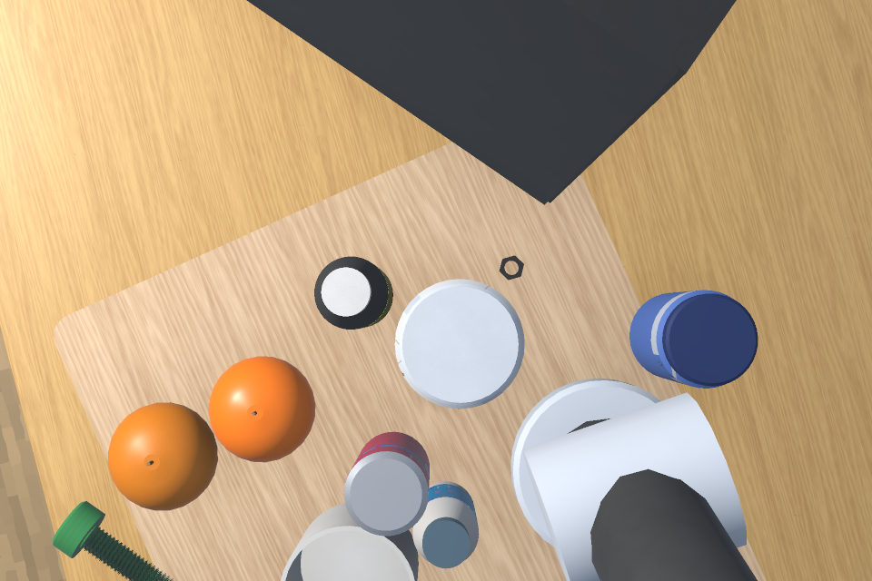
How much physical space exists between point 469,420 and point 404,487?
144mm

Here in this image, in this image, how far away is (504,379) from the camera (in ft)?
2.63

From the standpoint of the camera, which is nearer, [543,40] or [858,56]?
[543,40]

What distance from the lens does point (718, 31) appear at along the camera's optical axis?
35.83 inches

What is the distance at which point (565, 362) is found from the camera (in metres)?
0.91

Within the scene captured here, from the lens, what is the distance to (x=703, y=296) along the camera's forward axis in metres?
0.77

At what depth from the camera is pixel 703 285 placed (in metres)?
0.91

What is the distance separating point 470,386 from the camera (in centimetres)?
80.3

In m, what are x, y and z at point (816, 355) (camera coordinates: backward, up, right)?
(-0.906, -0.048, 0.279)

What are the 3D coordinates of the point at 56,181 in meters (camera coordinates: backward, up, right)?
(-0.908, 0.080, -0.279)

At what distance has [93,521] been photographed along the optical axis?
34.30 inches

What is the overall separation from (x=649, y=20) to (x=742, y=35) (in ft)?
1.74

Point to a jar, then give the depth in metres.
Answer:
(460, 343), 0.803 metres

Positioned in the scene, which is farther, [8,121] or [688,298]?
[8,121]

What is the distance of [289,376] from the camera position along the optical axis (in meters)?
0.85

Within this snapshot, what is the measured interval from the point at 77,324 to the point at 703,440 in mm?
464

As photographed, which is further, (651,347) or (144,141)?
(144,141)

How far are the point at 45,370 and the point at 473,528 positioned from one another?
0.34m
